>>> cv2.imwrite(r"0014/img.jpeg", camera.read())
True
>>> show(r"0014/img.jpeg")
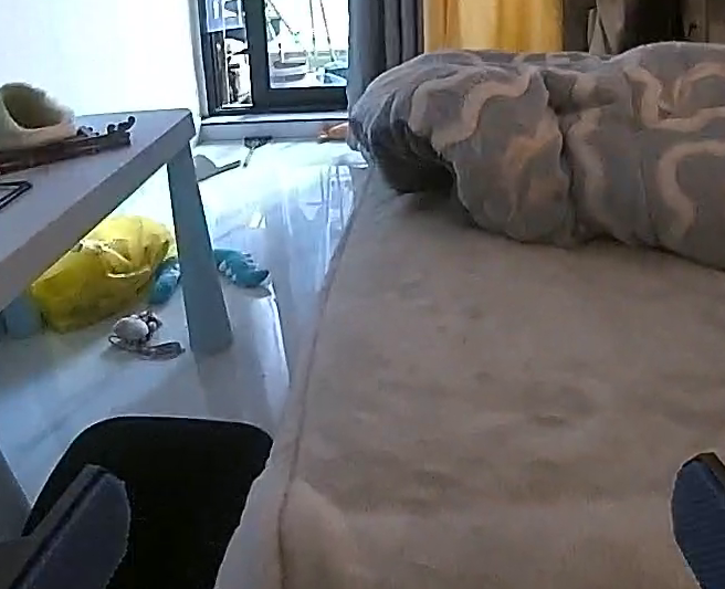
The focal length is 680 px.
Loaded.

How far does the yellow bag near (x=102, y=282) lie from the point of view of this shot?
54.7 inches
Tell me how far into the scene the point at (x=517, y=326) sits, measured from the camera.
19.0 inches
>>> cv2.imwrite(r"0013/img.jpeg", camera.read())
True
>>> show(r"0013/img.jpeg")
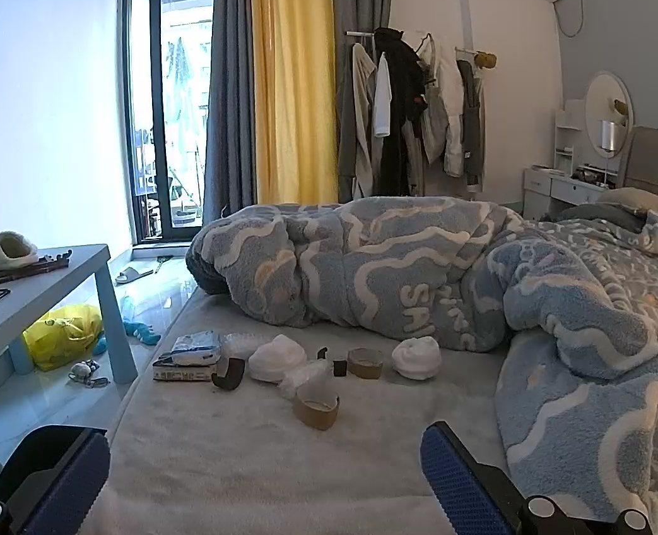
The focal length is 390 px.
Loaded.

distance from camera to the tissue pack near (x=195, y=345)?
17.4 inches
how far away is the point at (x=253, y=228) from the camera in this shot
22.4 inches
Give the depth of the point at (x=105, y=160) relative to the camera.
78.1 inches
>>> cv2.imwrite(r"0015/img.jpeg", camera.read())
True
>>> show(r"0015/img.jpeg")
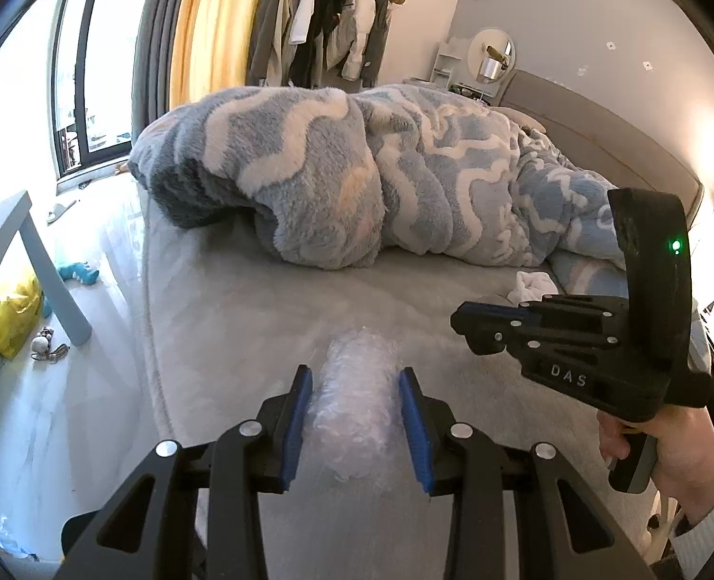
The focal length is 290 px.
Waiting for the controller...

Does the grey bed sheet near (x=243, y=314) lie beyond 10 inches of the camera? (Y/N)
N
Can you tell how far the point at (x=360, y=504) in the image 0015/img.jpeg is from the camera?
4.8 inches
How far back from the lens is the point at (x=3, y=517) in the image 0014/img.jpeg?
24.7 inches
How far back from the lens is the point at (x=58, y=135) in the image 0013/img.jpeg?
56.7 inches
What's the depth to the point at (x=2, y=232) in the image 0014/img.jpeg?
26.8 inches
